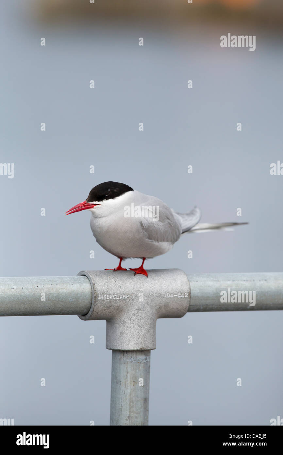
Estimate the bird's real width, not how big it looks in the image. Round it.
The bird: about 4 in.
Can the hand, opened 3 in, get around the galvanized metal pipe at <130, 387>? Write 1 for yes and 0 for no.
1
